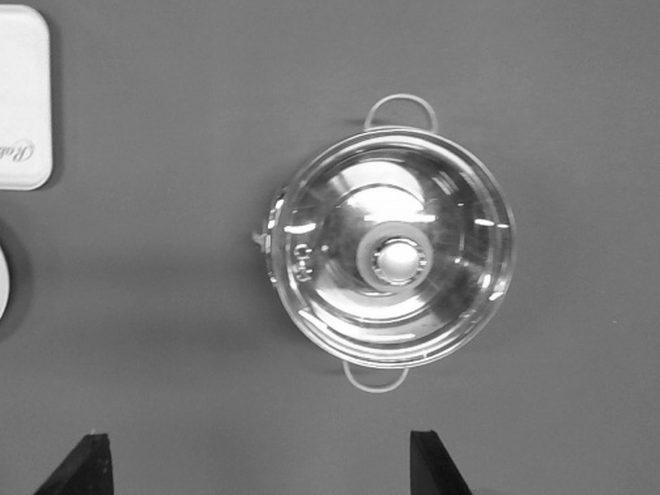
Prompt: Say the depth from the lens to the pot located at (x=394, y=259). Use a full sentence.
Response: The estimated depth of the pot located at (x=394, y=259) from the camera is 17.9 inches.

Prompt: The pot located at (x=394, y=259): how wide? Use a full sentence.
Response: The true width of the pot located at (x=394, y=259) is 9.5 inches.

